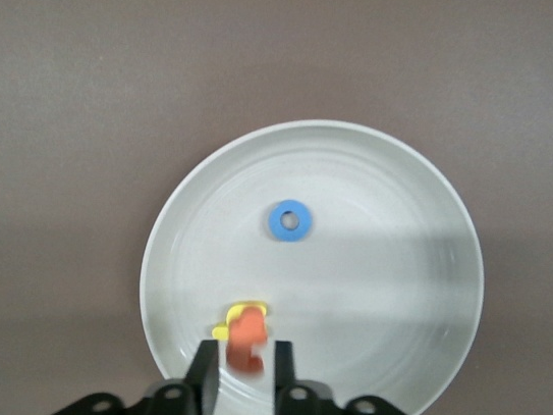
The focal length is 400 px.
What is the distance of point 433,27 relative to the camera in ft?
0.781

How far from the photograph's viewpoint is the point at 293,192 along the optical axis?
9.33 inches

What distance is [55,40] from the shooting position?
0.746 feet

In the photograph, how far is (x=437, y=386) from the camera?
0.234 m

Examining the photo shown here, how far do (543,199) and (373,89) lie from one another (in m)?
0.131

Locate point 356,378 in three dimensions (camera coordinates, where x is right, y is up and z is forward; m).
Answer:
(0.052, -0.111, 0.251)

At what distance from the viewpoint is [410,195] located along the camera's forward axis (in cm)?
23.4

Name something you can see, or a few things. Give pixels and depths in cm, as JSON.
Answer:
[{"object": "beige plate", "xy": [405, 314], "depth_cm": 24.7}]

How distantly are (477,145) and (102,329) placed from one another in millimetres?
262

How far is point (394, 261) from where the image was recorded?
24.5 centimetres

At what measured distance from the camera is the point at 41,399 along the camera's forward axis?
0.246 meters

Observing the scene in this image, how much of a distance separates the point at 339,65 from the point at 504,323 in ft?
0.652

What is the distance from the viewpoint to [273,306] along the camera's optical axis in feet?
0.802

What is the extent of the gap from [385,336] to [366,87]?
6.15 inches

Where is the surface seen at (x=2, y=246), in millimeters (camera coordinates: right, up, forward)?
(-167, -24, 236)
